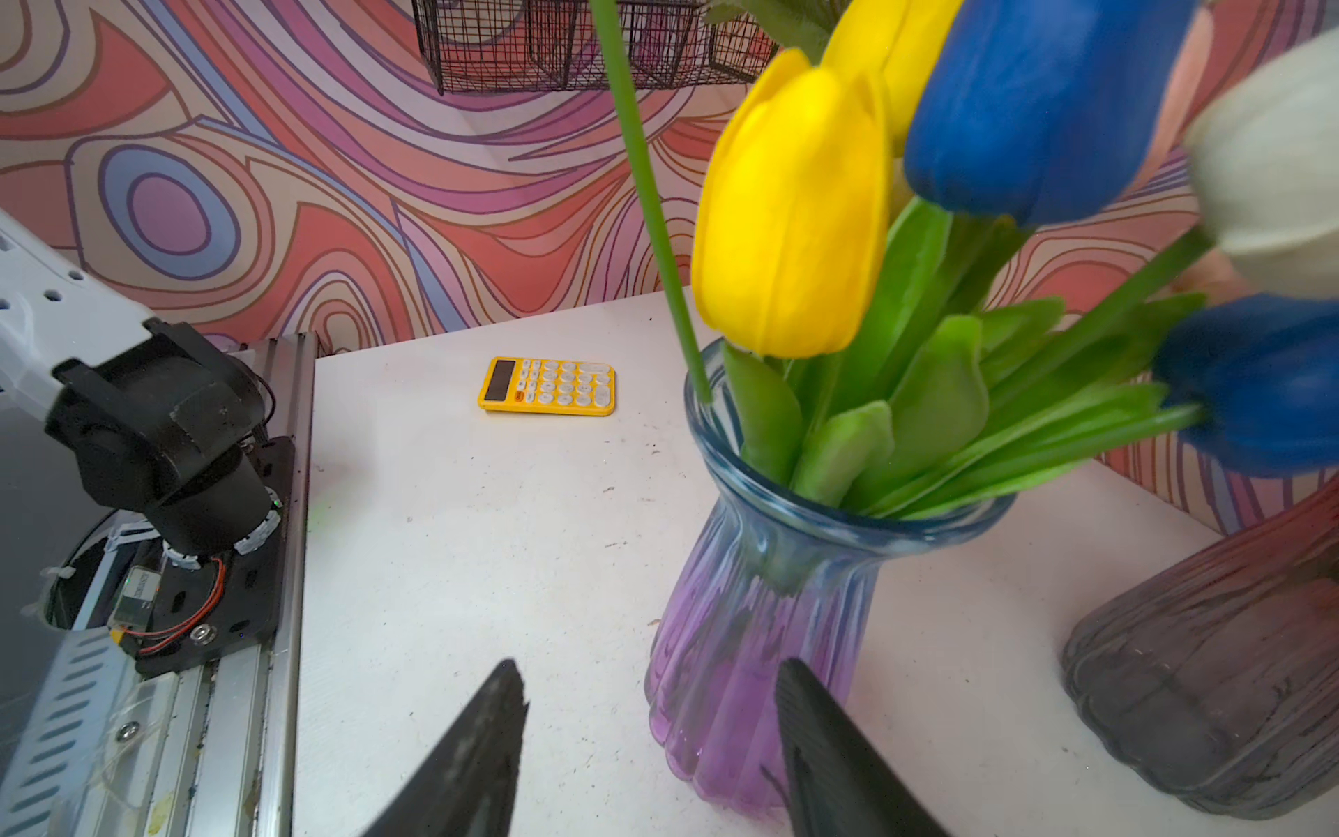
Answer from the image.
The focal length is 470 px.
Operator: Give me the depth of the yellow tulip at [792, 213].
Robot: 7.3 cm
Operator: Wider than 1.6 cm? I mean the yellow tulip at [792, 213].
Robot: Yes
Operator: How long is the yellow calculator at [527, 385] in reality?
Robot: 14.0 cm
